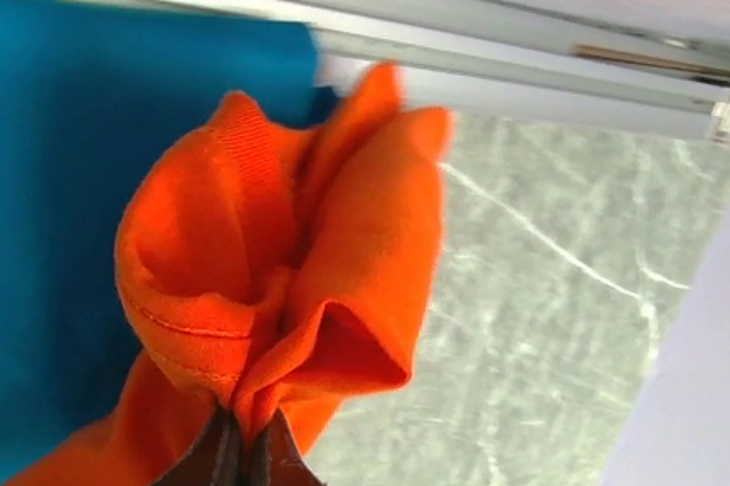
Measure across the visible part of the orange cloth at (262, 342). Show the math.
Physical span ≈ 6.1 cm
Edges: (117, 263), (354, 393)
Span in the image = √((354 − 117)² + (393 − 263)²) = 270 px
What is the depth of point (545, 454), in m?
0.561
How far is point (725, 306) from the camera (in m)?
0.524
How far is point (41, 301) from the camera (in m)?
0.258
